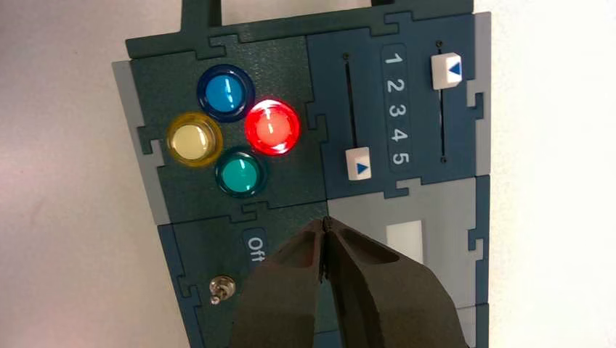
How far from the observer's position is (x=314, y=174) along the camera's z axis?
0.20m

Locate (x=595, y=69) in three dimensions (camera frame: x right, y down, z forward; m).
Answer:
(0.264, -0.095, 0.281)

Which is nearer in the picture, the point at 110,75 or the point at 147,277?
the point at 110,75

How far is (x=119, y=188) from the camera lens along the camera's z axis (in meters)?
0.28

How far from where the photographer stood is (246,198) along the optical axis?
0.644 ft

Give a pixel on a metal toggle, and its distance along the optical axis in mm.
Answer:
(221, 289), 209 mm

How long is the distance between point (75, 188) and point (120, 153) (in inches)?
2.13

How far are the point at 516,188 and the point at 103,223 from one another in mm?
397

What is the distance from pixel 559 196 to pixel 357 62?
0.27 m

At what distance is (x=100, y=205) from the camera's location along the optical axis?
0.918 feet

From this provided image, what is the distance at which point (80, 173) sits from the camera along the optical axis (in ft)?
0.89

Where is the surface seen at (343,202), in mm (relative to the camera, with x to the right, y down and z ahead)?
(24, 20, 202)

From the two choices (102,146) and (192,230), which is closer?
(192,230)

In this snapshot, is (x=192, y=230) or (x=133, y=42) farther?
(x=192, y=230)

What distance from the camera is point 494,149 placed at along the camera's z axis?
29.2cm

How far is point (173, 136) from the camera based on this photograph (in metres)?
0.18

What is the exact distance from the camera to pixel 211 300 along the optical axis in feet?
0.69

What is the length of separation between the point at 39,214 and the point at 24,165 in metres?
0.05
